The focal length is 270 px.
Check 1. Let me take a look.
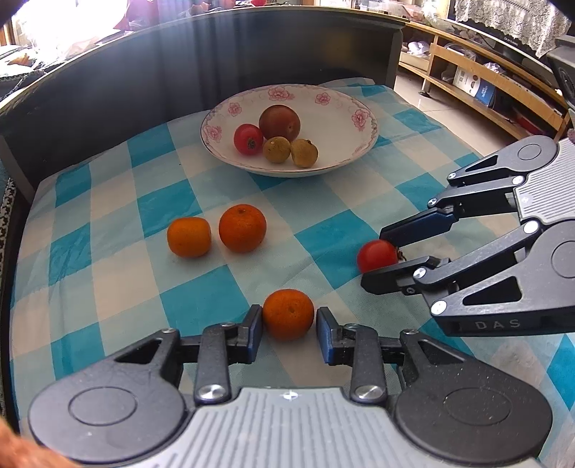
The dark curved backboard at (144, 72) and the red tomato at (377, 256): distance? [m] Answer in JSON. {"answer_m": 0.303}
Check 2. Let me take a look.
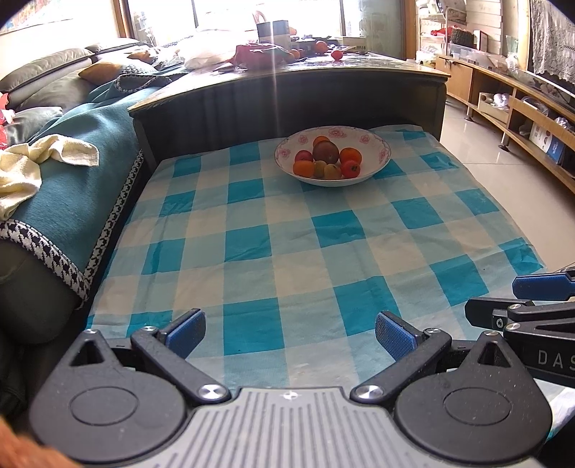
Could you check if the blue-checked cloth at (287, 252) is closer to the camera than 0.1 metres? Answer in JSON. {"answer": false}
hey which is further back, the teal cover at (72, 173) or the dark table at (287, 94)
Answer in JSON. {"answer": "dark table"}
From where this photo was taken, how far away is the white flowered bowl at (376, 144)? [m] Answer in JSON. {"answer_m": 0.394}
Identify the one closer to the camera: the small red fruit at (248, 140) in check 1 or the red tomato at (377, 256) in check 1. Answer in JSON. {"answer": "red tomato"}
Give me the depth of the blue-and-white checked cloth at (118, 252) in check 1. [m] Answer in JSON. {"answer_m": 0.189}
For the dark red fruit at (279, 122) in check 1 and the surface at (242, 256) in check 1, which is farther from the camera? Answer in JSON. {"answer": "dark red fruit at (279, 122) in check 1"}
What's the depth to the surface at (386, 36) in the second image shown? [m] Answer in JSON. {"answer_m": 1.954}
